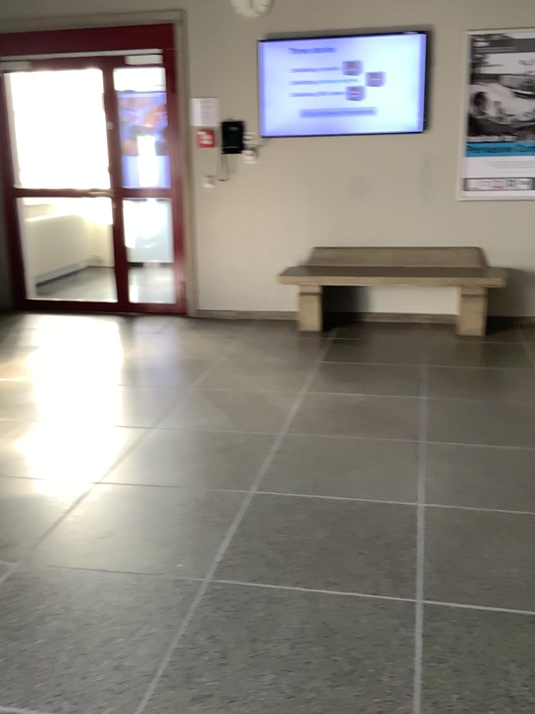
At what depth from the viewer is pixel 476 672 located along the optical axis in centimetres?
207

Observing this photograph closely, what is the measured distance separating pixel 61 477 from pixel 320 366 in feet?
6.84

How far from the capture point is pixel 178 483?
3268 millimetres

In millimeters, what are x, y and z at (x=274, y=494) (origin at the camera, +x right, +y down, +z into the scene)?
(28, 567, 3147)

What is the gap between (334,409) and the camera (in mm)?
4148

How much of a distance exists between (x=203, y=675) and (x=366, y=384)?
2694 millimetres

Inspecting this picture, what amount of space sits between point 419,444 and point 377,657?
162 centimetres

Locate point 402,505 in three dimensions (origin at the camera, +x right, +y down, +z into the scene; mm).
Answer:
(533, 587, 3030)

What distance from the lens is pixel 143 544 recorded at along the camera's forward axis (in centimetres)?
277

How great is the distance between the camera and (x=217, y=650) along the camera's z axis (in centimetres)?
218

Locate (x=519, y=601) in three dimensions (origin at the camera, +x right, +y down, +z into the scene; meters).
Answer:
(0.78, 0.76, 2.38)

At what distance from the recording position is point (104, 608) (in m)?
2.39

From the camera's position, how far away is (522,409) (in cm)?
408

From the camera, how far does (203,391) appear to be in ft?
14.8

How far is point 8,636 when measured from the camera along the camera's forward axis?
2.26 metres
